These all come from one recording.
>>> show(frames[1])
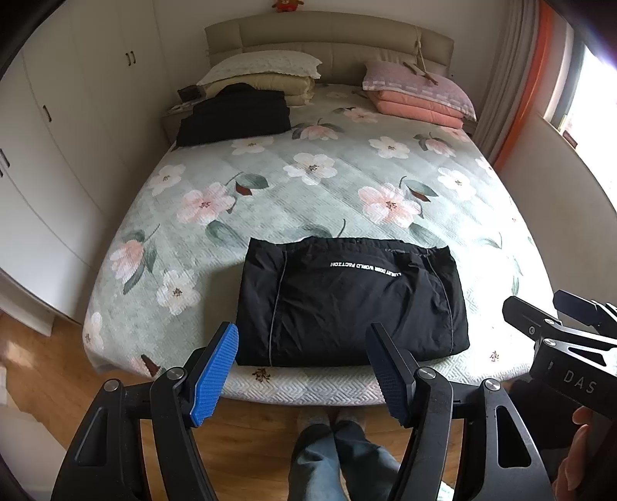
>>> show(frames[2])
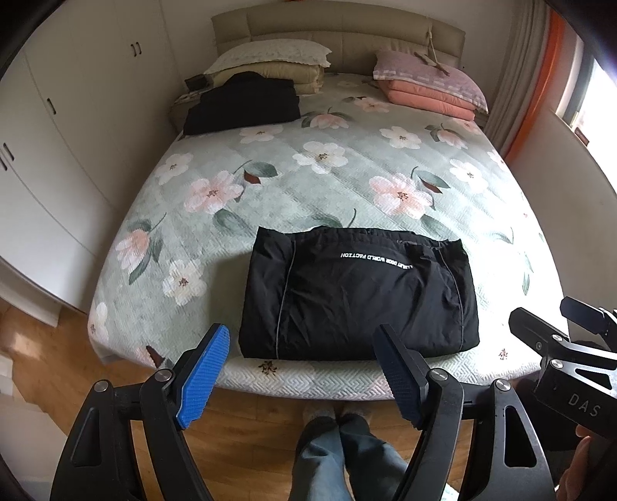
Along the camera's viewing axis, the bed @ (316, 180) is 76.0 cm out.
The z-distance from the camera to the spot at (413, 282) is 47.0 cm.
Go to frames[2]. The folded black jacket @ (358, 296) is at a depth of 44.2 cm.
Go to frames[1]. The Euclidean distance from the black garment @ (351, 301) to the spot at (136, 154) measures 195.9 cm.
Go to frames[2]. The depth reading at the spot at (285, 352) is 43.5 cm.
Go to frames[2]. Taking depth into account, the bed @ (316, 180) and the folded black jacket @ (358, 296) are 46.7 cm apart.
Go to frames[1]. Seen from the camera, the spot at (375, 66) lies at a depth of 110.0 cm.
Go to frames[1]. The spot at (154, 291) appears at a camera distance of 58.6 cm.
